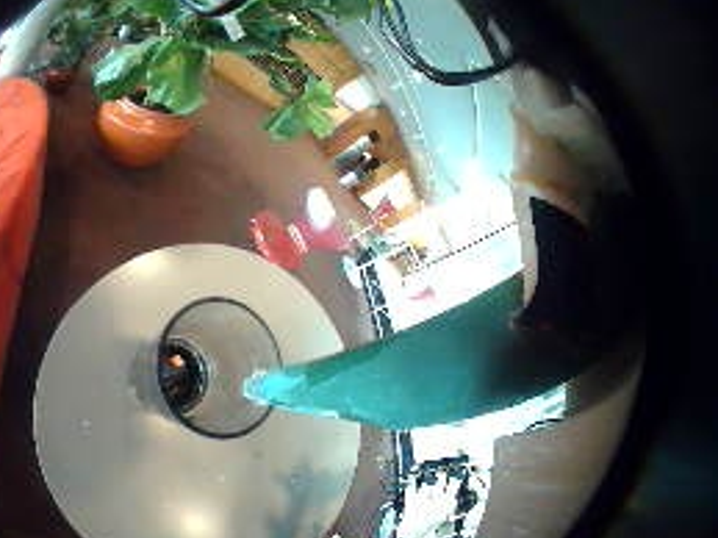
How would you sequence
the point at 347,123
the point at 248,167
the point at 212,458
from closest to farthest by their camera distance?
the point at 212,458
the point at 248,167
the point at 347,123

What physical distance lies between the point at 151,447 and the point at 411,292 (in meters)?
3.061

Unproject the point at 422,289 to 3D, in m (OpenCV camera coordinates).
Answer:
(0.878, 0.263, 2.947)

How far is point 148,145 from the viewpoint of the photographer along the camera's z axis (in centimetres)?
74.7

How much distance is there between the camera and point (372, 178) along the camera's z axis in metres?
6.733

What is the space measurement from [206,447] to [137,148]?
163.0 cm

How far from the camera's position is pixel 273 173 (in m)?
2.732

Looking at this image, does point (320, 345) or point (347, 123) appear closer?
point (320, 345)

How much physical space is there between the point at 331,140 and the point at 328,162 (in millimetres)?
752

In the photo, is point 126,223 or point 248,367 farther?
point 126,223

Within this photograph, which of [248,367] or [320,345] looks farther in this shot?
[320,345]

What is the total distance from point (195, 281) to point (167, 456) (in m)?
0.348

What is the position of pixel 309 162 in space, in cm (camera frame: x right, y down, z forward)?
(-102.0, -260.3, 472.9)

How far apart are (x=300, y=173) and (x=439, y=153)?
4309mm

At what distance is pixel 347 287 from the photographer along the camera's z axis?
311.0 cm

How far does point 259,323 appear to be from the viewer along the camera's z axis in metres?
0.178

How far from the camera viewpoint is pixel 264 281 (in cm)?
54.0

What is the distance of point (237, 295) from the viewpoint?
0.427m

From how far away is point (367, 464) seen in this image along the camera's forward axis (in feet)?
5.649

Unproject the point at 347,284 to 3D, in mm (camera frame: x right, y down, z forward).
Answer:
(-157, 223, 3156)

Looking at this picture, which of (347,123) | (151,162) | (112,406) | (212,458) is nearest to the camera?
(112,406)

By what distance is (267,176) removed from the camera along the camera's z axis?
2530mm

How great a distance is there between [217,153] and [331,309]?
7.223 feet
